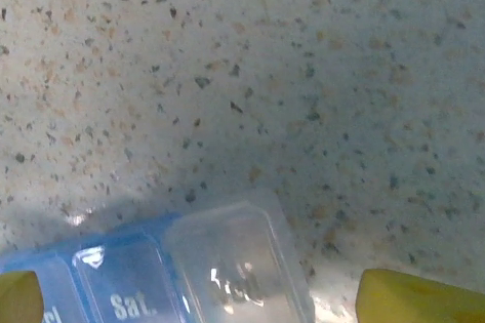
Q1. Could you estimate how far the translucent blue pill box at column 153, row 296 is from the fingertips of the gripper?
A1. 2.3 cm

